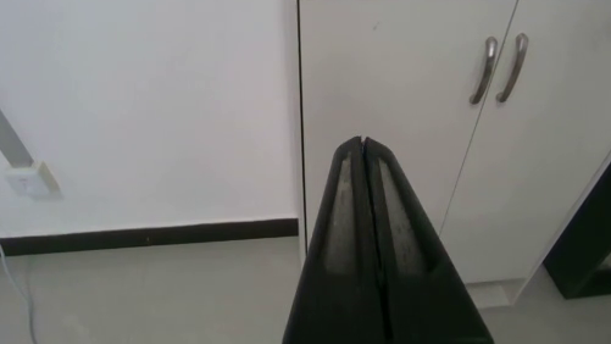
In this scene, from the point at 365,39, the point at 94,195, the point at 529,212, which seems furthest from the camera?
the point at 94,195

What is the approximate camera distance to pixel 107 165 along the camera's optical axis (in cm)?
83.5

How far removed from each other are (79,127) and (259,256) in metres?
0.478

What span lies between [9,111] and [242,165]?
16.44 inches

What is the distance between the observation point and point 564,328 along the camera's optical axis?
880 millimetres

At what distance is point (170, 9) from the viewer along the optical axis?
62.9 centimetres

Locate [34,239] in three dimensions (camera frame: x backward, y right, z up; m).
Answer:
(-0.966, -0.627, -0.157)

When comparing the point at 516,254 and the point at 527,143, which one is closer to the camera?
the point at 527,143

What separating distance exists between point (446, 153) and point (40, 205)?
85.1 cm

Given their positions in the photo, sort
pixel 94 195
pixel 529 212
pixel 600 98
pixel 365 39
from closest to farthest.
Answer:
pixel 365 39
pixel 600 98
pixel 529 212
pixel 94 195

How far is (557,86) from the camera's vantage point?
480 mm

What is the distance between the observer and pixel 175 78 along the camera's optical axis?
712 millimetres

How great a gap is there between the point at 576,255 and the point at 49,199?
115.6cm

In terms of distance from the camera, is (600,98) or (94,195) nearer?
(600,98)

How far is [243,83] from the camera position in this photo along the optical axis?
728mm

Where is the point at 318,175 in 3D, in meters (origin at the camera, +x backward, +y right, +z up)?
(-0.522, 0.018, -0.004)

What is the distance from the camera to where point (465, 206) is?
0.631m

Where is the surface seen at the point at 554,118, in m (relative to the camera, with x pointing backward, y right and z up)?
(-0.518, 0.335, 0.072)

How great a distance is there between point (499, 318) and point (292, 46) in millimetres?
823

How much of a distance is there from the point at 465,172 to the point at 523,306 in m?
0.543

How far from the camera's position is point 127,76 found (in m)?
0.701

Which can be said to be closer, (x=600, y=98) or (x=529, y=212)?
(x=600, y=98)

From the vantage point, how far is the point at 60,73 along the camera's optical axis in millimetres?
688
